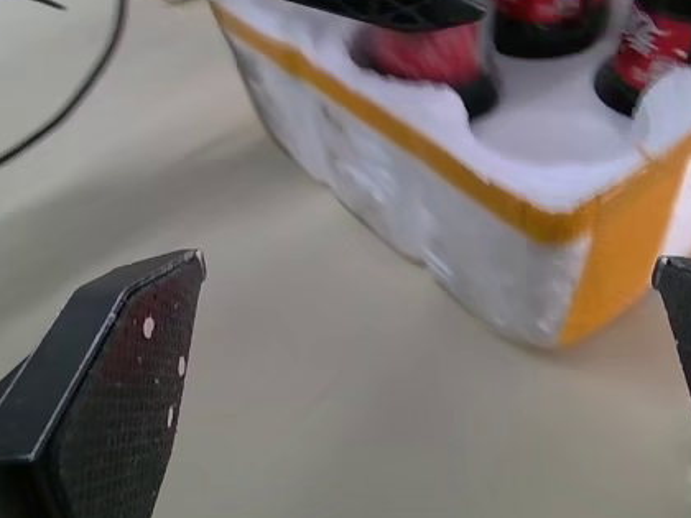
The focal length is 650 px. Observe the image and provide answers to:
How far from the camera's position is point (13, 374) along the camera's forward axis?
65 millimetres

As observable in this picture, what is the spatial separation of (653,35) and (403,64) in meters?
0.098

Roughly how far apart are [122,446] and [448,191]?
193 mm

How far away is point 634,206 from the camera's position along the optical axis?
0.733ft

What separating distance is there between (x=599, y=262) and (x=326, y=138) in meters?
0.146

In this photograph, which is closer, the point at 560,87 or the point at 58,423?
the point at 58,423

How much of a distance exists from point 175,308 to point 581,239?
16.1 cm

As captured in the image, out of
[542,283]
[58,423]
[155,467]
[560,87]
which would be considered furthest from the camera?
[560,87]

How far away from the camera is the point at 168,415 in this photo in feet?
0.278

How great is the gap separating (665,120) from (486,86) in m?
0.085

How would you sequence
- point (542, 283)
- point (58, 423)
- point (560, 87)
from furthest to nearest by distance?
point (560, 87) → point (542, 283) → point (58, 423)

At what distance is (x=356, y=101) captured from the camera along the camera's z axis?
263mm

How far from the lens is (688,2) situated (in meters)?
0.239

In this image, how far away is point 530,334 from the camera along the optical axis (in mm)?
270

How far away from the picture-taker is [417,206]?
281mm

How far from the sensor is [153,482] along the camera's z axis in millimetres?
79

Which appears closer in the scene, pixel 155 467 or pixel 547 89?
pixel 155 467

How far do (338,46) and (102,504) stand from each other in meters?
0.246

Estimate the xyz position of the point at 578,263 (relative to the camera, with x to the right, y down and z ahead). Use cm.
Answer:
(8.0, 0.2, 22.4)

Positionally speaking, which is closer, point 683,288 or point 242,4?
point 683,288

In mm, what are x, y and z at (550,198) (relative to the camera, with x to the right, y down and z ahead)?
(65, -19, 207)

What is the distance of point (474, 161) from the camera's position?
0.222m

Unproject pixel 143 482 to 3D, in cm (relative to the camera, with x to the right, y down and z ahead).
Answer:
(-2.4, 2.6, 7.6)
